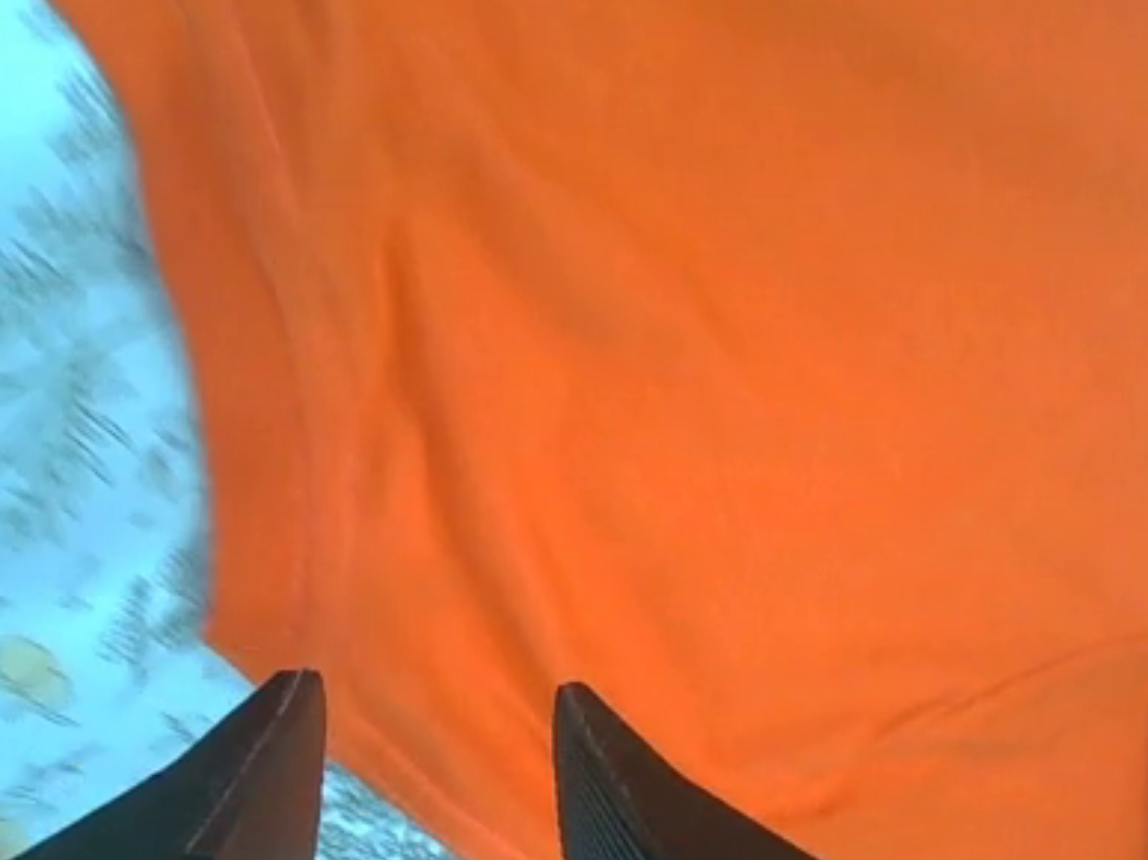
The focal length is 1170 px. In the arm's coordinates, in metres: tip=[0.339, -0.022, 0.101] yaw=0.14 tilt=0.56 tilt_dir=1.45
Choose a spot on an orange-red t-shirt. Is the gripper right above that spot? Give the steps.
Orange-red t-shirt: at (802, 295)
Going straight down, the gripper lands at: (368, 515)
Gap right in the image ≈ 0.085 m
Gap up in the image ≈ 0.042 m
Image right, in the arm's axes = (cos(yaw), sin(yaw)) = (cos(0.14), sin(0.14)) = (0.990, 0.140)
Image up, in the arm's axes = (-sin(yaw), cos(yaw)) = (-0.140, 0.990)
Move = gap right × image right + gap up × image up = 0.085 × (0.990, 0.140) + 0.042 × (-0.140, 0.990) = (0.078, 0.053) m
Goal = tip + move = (0.339, -0.022) + (0.078, 0.053) = (0.417, 0.031) m
Length of the move = √(0.078² + 0.053²) = 0.094 m
Lined up (within 0.02 m)? 0.094 ≥ 0.02, so no
